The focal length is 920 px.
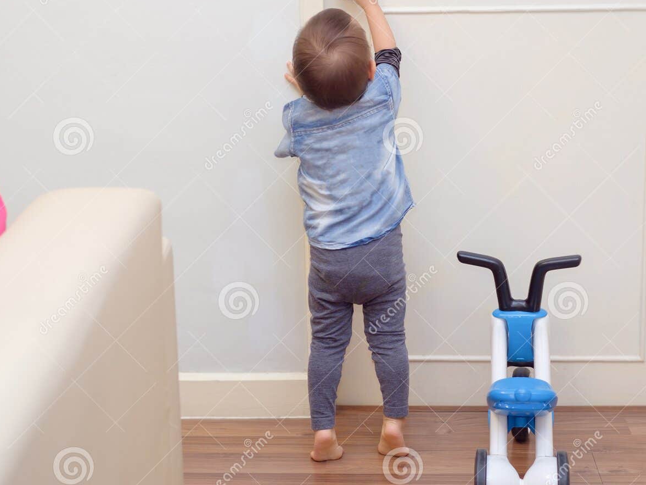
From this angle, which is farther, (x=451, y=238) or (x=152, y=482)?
(x=451, y=238)

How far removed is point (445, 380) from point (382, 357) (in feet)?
1.04

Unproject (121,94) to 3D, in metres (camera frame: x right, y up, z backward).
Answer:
(-0.49, 0.36, -2.21)

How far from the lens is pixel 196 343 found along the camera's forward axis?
2360 mm

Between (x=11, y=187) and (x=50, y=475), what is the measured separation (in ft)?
4.94

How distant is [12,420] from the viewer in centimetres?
81

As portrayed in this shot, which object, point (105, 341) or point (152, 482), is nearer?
point (105, 341)

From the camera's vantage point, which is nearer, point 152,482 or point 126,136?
point 152,482

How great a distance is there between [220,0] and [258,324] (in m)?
0.81

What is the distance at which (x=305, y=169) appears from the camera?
2.04 m

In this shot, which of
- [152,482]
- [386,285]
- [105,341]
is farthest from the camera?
[386,285]

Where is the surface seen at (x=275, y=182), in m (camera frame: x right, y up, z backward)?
(-0.12, 0.15, -2.25)

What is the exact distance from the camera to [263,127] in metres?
2.21

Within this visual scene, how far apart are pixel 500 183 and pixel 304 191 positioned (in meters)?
0.52

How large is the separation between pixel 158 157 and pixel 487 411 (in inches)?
41.4

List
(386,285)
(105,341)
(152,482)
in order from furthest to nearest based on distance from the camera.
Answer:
(386,285), (152,482), (105,341)

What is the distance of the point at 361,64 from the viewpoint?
73.9 inches

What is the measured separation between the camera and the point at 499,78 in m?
2.20

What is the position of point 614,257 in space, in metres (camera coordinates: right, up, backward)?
(0.73, -0.04, -2.29)

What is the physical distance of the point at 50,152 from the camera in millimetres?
2248

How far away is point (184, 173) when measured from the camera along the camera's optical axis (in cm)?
225

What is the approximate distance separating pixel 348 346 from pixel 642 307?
0.75m

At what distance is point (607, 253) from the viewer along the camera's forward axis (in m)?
2.29
